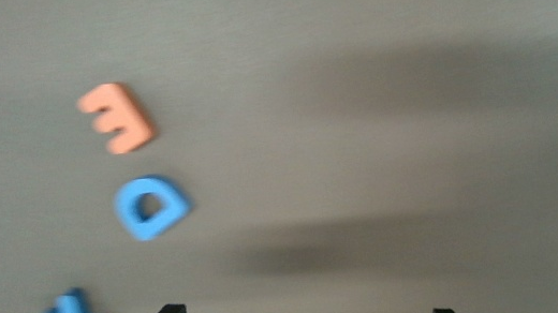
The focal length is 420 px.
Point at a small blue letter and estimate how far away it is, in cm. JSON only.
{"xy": [143, 225], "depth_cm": 21.2}
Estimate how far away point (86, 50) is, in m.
0.197
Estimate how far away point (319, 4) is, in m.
0.191
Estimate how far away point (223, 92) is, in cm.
20.2
